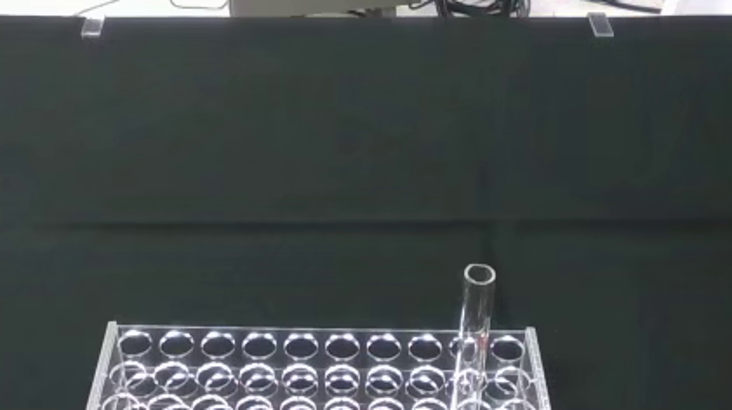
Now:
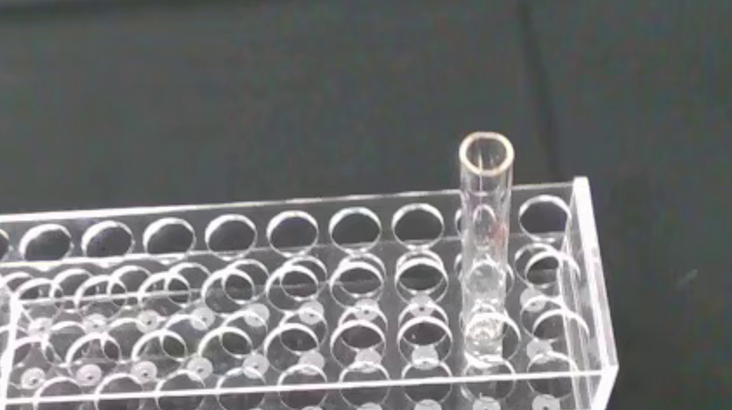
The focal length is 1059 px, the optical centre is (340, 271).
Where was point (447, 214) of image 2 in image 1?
[444, 343]
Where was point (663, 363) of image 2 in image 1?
out of view
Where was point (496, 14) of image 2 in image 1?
[470, 252]
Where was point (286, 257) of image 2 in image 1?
[336, 362]
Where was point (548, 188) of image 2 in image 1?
[510, 332]
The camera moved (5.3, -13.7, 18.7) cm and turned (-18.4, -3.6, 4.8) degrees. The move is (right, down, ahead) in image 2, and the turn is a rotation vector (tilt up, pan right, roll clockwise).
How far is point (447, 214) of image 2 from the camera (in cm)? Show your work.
Same point in image 1: (444, 343)
Lens distortion: small
Without the rotation = (444, 343) rotated by (18.4, 3.6, -4.8) degrees = (508, -16)
Parallax in y = -16 − 214 = -230 px
Pixels from centre = -16 − 271 = -287 px
Depth = (focal length × move down − pixels from centre × move ahead) ÷ parallax = (1059 × (-13.7) − (-287) × 18.7) ÷ (-230) = (-14508.3 − (-5366.9)) ÷ (-230) = -9141.4 ÷ (-230) = 39.7 cm
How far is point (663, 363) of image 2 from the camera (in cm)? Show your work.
Same point in image 1: out of view, so can't triangulate
Estimated depth ≈ 43.7 cm
